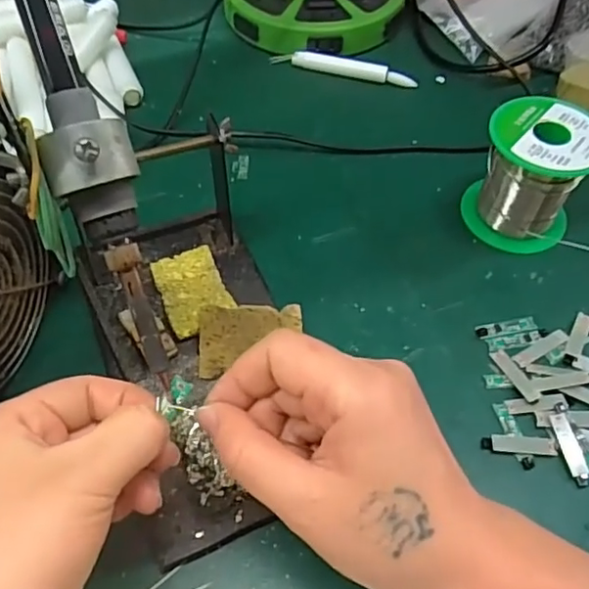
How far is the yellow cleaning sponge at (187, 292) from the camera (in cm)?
33.5
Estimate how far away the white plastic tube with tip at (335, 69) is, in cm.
48.3
